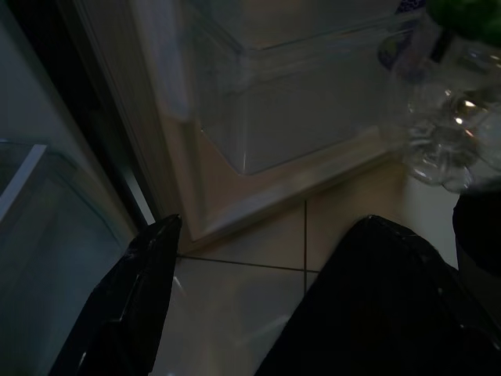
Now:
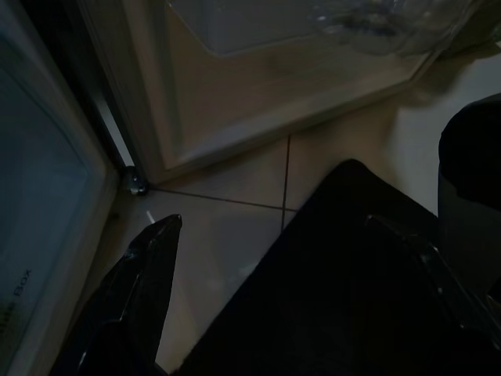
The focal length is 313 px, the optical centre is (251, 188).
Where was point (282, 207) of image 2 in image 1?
[303, 269]
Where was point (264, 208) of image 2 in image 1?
[286, 271]
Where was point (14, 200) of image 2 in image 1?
[62, 285]
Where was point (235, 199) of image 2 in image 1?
[258, 263]
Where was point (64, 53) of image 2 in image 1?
[109, 158]
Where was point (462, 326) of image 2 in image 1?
on the gripper
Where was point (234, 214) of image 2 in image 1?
[258, 278]
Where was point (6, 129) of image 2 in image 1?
[60, 226]
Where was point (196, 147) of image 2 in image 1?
[220, 219]
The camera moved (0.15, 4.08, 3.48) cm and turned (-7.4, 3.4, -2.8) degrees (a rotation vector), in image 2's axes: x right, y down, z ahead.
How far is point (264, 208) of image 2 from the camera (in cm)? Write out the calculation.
Match in image 1: (286, 271)
Lens distortion: small
Corrected for the turn = (286, 271) rotated by (7.4, -3.4, 2.8) degrees = (264, 230)
Disparity in y = 230 - 208 = 22 px
Pixels from centre = 230 - 188 = 42 px
Depth = (focal length * move down - pixels from centre * move ahead) / disparity = (313 * 4.08 - 42 * 3.48) / 22 = (1277.04 - 146.16) / 22 = 1130.88 / 22 = 51.4 cm
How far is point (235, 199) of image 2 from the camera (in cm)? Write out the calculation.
Match in image 1: (258, 263)
Lens distortion: small
Corrected for the turn = (258, 263) rotated by (7.4, -3.4, 2.8) degrees = (237, 221)
Disparity in y = 221 - 199 = 22 px
Pixels from centre = 221 - 188 = 33 px
Depth = (focal length * move down - pixels from centre * move ahead) / disparity = (313 * 4.08 - 33 * 3.48) / 22 = (1277.04 - 114.84) / 22 = 1162.2 / 22 = 52.8 cm
